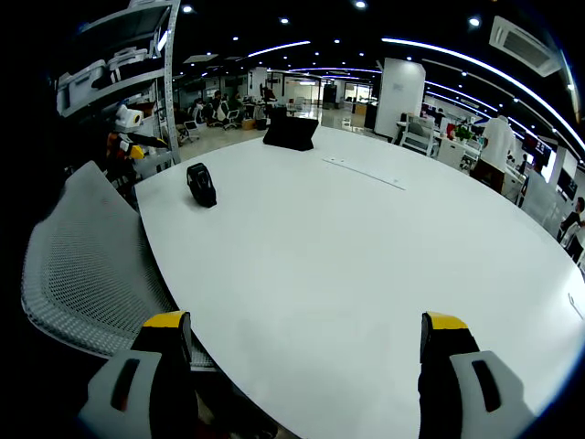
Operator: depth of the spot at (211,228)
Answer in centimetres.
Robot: Estimated at 35.2 centimetres.
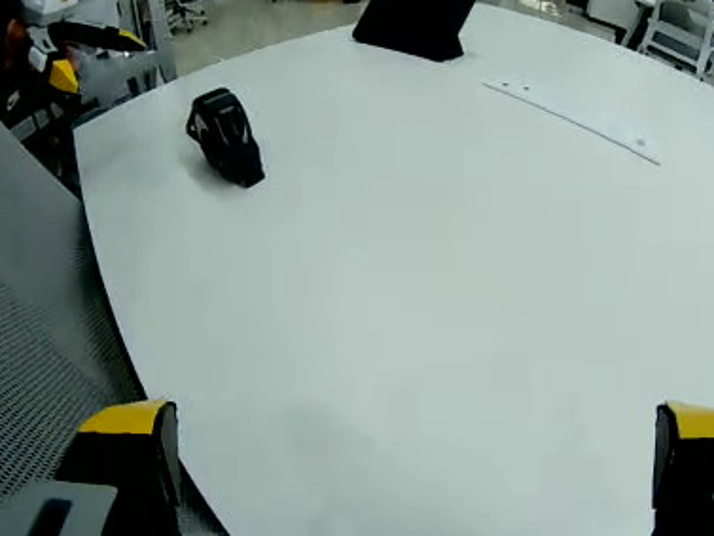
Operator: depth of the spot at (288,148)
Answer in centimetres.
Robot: Estimated at 45.4 centimetres.
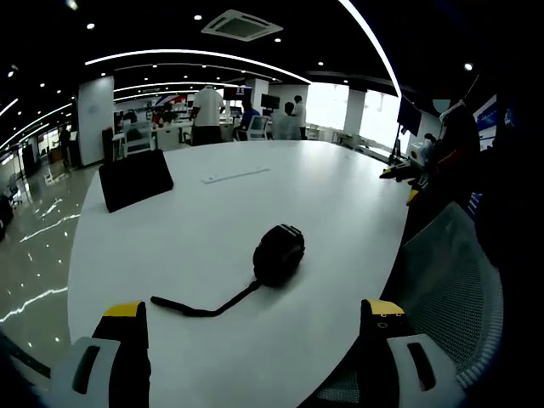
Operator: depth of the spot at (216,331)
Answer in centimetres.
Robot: Estimated at 19.8 centimetres.
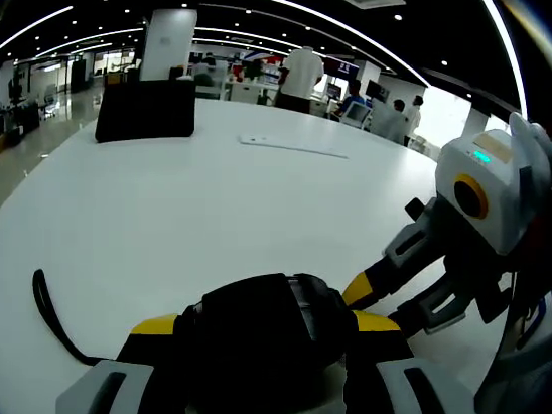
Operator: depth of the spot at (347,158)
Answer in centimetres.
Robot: Estimated at 50.8 centimetres.
